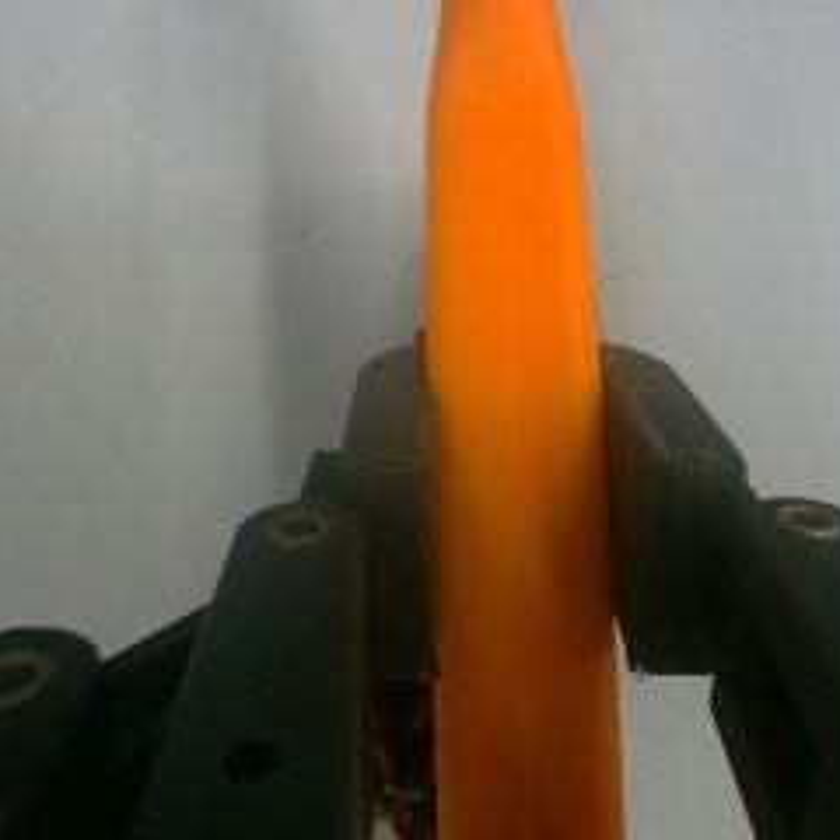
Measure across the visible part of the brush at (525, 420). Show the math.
True size ~ 2.0 cm
Edges: (435, 424), (603, 417)
Apparent size = sqrt((603 - 435)**2 + (424 - 417)**2) = 168 px
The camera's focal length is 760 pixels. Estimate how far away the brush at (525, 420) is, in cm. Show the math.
Distance = focal length * true size / apparent size = 760 * 2.0 / 168 = 9.0 cm
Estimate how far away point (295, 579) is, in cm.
6.6
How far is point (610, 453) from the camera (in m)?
0.090
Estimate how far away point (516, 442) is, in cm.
8.8
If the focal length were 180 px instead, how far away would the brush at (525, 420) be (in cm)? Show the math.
Distance = focal length * true size / apparent size = 180 * 2.0 / 168 = 2.1 cm
